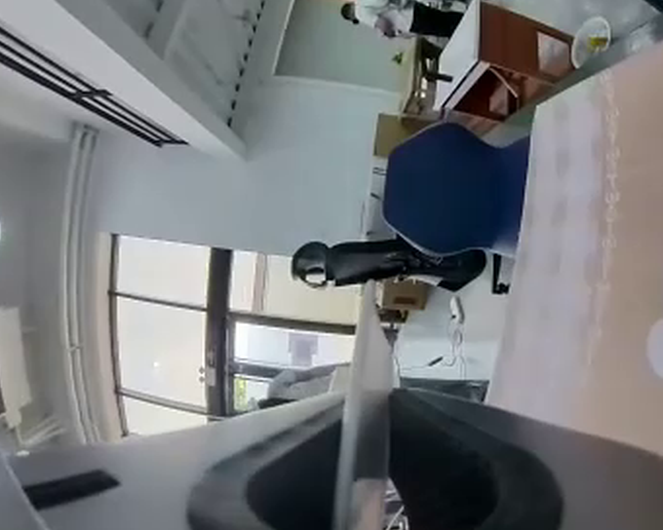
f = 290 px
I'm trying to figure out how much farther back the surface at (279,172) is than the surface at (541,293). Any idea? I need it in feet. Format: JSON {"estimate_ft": 10.9}
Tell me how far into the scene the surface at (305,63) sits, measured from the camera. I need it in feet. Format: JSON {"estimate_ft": 11.7}
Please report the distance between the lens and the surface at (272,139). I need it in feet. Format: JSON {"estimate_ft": 11.9}
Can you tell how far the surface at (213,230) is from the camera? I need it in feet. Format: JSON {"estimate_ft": 12.4}
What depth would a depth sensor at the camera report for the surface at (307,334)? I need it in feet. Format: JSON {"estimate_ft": 13.6}
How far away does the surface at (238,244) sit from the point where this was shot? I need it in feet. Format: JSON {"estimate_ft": 12.5}
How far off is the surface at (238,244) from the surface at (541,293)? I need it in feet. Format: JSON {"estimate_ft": 12.4}
